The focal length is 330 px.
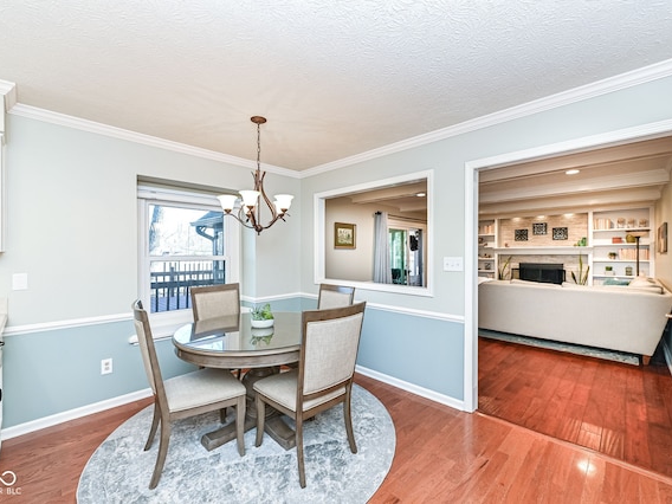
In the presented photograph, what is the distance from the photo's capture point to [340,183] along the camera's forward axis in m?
3.80

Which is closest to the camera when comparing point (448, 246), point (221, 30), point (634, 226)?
point (221, 30)

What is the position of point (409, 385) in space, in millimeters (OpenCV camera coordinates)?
(713, 1278, 3101)

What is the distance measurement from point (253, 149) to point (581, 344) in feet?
15.2

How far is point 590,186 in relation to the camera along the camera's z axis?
4.74m

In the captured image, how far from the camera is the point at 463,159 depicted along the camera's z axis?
2.72 metres

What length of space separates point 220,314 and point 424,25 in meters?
2.83

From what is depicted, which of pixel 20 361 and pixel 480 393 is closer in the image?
pixel 20 361

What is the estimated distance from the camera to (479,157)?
2.62m

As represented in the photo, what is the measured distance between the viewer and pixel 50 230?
8.44ft

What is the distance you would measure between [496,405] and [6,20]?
4.00 m

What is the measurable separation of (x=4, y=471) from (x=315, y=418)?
1.93 m

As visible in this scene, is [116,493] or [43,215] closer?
[116,493]

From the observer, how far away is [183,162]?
329 cm

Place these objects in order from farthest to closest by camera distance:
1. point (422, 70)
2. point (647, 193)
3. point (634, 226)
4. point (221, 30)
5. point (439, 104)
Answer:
point (634, 226) → point (647, 193) → point (439, 104) → point (422, 70) → point (221, 30)

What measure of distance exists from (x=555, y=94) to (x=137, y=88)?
277cm

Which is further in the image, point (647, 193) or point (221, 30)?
point (647, 193)

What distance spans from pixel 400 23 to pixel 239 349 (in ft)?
6.51

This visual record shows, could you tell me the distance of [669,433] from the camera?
2294mm

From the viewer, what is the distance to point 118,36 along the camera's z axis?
163 centimetres

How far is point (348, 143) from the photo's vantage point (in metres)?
3.19

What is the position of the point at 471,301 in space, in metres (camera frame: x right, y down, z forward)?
(1.14, 0.41, 2.69)

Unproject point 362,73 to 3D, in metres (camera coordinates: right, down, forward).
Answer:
(0.16, -1.06, 1.94)
